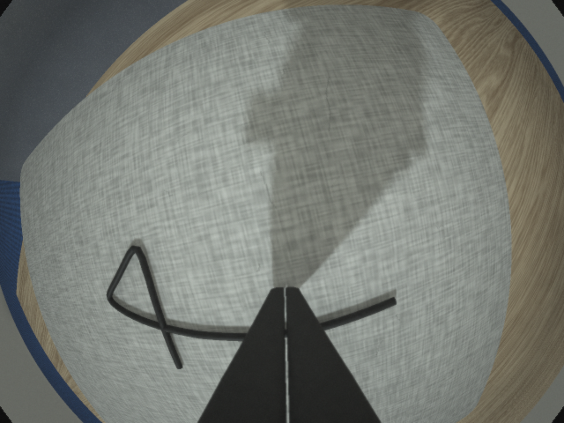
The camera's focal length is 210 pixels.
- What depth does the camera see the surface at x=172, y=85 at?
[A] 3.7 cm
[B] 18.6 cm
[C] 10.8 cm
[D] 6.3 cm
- [C] 10.8 cm
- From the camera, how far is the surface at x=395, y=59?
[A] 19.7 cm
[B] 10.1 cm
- [B] 10.1 cm
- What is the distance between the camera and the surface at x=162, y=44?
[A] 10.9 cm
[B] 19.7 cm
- [A] 10.9 cm
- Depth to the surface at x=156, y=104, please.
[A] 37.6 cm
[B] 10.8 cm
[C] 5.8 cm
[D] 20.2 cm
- [B] 10.8 cm
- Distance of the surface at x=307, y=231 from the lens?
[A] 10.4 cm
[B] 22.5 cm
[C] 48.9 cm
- [A] 10.4 cm
